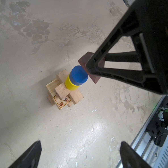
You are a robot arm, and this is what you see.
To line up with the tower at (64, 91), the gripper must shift left.
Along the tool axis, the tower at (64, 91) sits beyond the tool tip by 10.2 centimetres.
